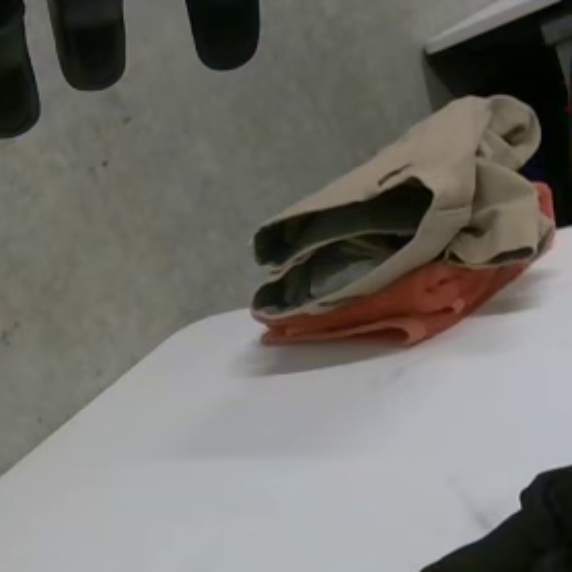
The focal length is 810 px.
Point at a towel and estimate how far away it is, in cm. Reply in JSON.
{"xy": [443, 194], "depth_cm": 52.5}
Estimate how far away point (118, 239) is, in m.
0.918
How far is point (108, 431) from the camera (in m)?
0.734
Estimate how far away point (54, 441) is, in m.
0.780
